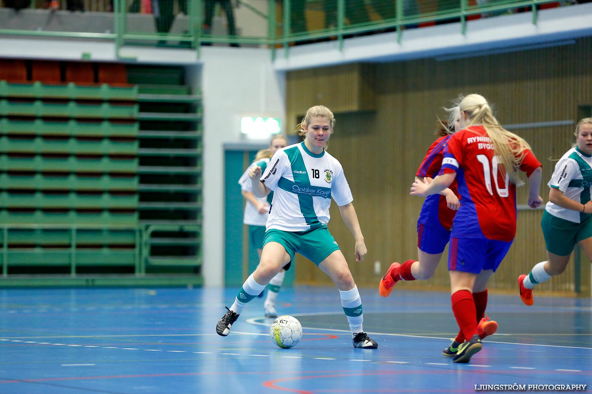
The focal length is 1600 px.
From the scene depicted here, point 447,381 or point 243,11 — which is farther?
point 243,11

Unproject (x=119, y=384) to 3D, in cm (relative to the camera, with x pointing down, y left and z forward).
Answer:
(106, 99, 898)

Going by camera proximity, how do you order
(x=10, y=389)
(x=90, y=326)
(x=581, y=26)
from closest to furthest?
(x=10, y=389) < (x=90, y=326) < (x=581, y=26)

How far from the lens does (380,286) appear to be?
14.3 metres

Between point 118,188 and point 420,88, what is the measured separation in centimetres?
686

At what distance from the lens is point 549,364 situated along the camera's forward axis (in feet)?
35.7

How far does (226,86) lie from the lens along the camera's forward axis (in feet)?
116

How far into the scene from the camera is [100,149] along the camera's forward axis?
112 ft

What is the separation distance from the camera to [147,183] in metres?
35.8

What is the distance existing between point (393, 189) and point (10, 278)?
812cm

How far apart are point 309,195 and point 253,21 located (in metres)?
22.8

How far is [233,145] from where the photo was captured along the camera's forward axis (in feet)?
116

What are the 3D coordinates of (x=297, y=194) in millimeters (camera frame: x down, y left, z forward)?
(-18, -15, 13219)

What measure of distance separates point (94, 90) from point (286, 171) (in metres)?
21.5

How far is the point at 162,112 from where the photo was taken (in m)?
35.7

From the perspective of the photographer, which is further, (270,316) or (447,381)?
(270,316)

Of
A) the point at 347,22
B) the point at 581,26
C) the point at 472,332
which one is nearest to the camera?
the point at 472,332

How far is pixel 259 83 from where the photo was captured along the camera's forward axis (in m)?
35.6

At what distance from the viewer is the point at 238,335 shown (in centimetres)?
1507

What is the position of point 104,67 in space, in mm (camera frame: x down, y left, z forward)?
(-2839, 4209, 35062)

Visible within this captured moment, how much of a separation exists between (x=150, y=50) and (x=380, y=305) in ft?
42.1

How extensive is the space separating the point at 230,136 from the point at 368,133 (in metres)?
3.12
